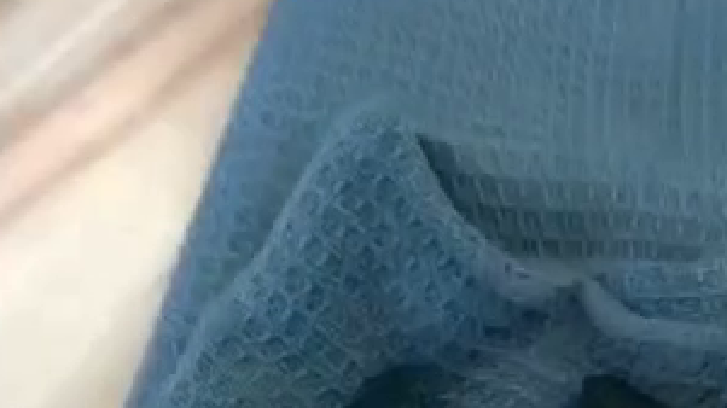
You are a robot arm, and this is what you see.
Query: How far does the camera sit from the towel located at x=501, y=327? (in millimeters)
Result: 109 mm.
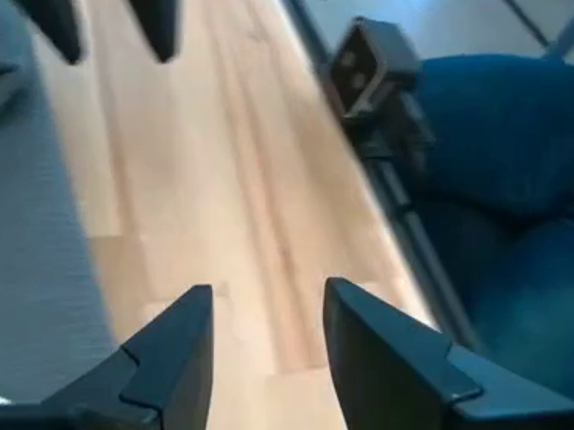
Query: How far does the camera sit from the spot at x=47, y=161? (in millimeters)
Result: 214 mm.
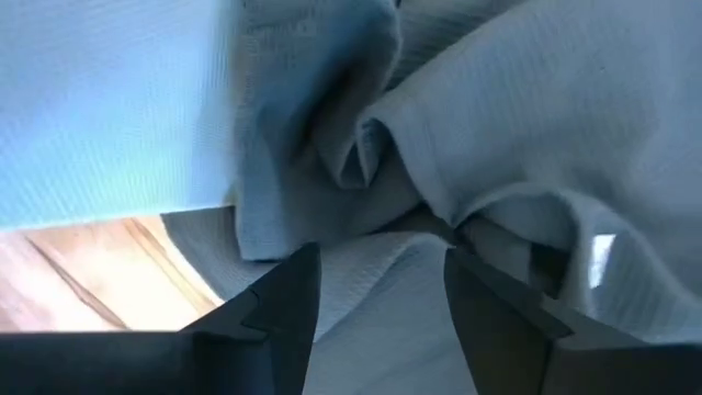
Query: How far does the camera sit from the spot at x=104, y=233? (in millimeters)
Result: 237 mm.
